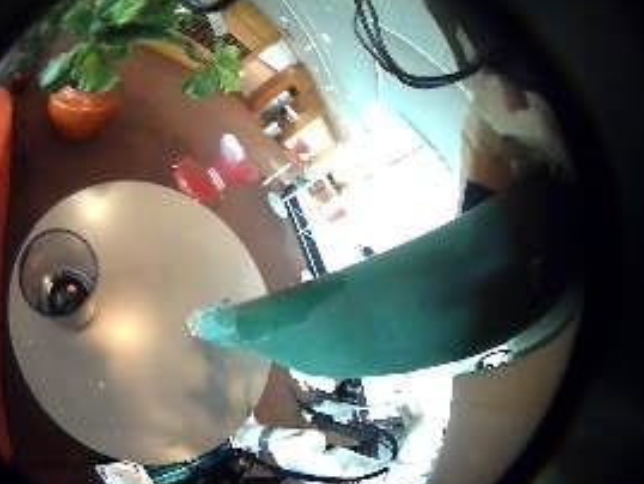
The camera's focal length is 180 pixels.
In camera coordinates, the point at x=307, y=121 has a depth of 17.6 feet.
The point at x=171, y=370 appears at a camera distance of 0.9 feet.
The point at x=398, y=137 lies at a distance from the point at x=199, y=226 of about 16.7 feet.
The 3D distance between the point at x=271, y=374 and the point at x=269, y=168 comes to 13.5 feet.
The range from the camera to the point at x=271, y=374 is 4.6 feet.
